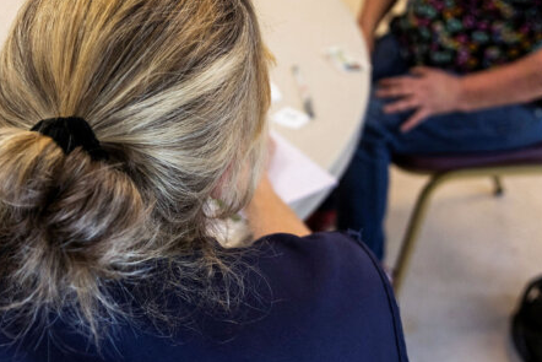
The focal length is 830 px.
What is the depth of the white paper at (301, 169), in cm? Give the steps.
Endpoints: (270, 133), (334, 184)
Real span ≈ 11.5 cm
Span in the image = √((334 - 270)² + (184 - 133)²) = 82 px
Distance = focal length × real span / span in the image = 830 × 11.5 / 82 = 116.4 cm
